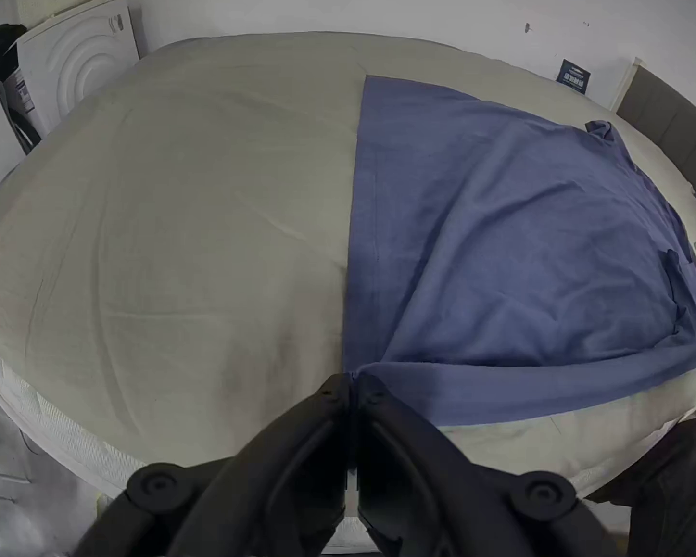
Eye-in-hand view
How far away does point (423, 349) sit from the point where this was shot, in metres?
0.154
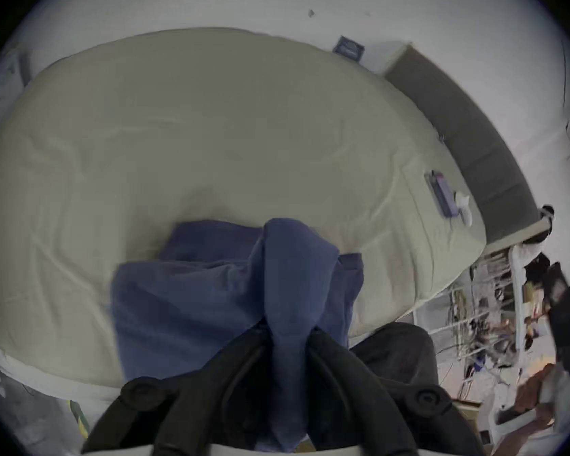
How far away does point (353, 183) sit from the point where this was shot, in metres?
0.301
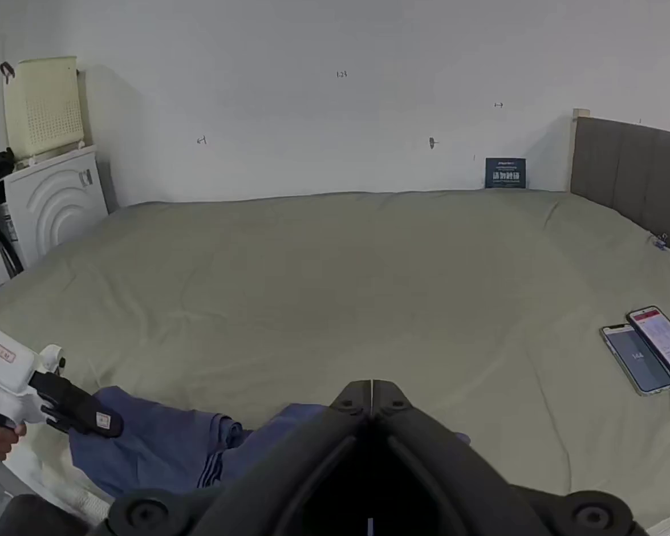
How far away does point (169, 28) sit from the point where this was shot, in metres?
1.058
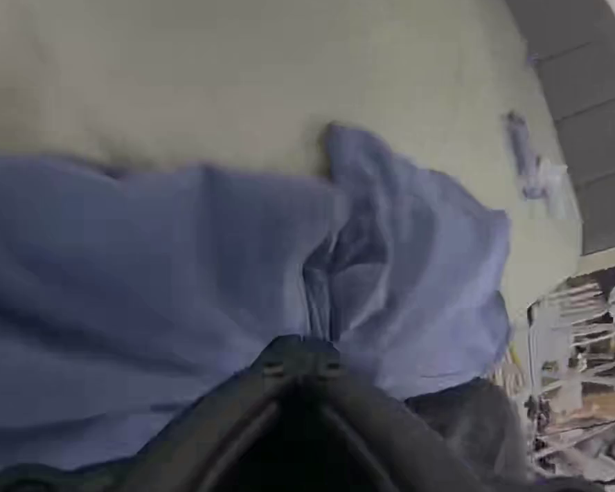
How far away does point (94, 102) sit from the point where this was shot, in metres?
0.128
